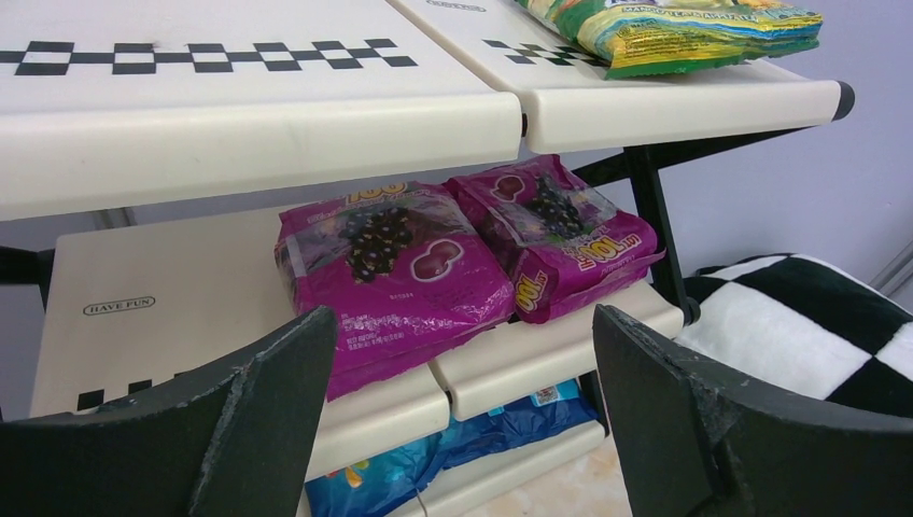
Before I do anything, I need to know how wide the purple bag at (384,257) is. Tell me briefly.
Looks like 13 centimeters.
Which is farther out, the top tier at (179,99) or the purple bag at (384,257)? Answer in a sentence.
The purple bag is the more distant one.
